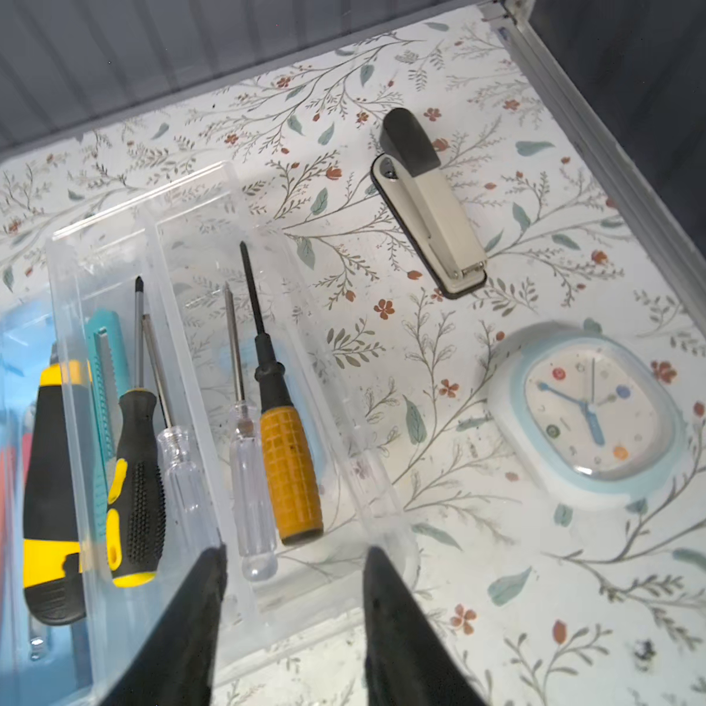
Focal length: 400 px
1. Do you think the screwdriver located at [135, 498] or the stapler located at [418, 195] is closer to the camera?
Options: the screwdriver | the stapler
the screwdriver
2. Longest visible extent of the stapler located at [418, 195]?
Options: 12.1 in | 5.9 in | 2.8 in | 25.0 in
5.9 in
